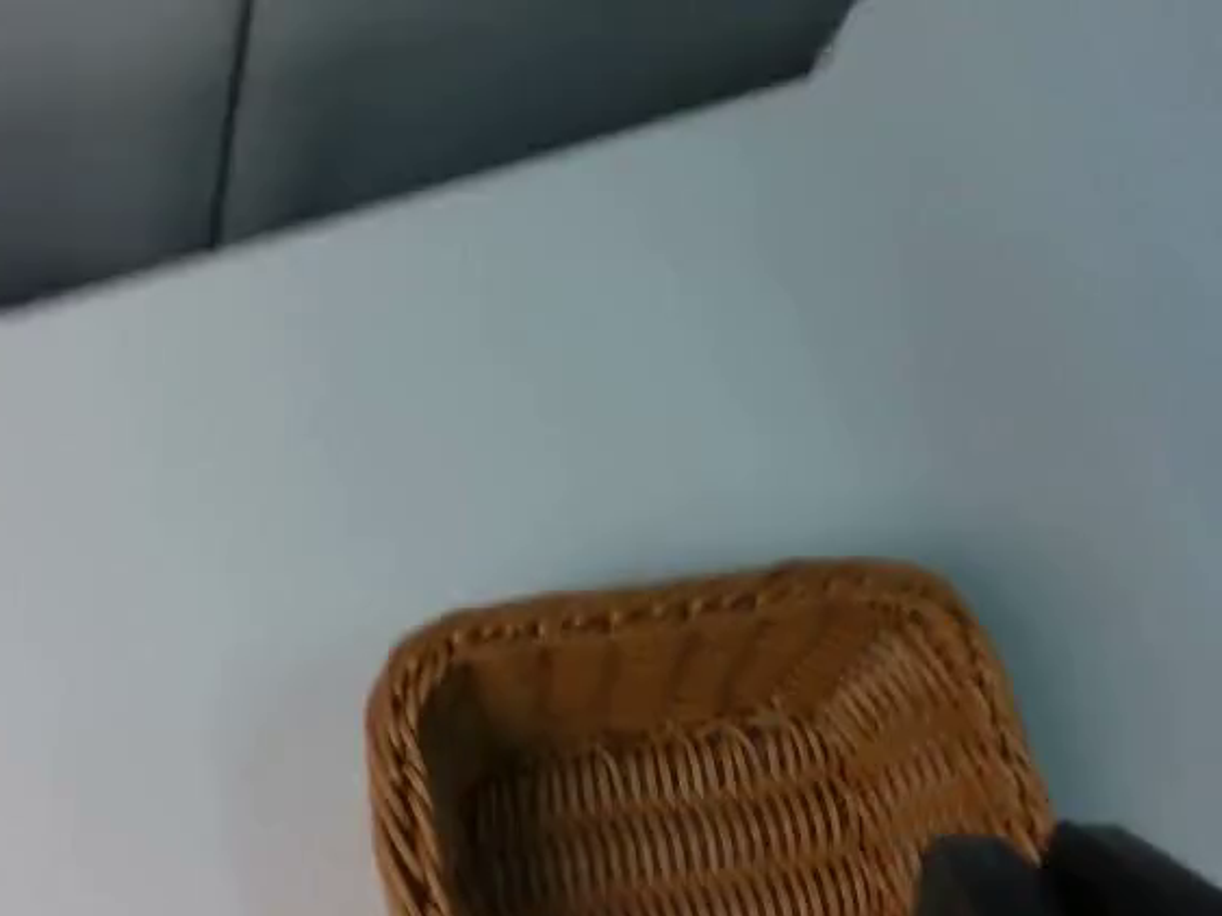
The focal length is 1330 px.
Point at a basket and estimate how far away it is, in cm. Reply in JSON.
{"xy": [413, 867], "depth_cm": 34.3}
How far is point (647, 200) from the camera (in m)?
0.484
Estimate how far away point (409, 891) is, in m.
0.342
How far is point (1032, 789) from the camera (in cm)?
39.6
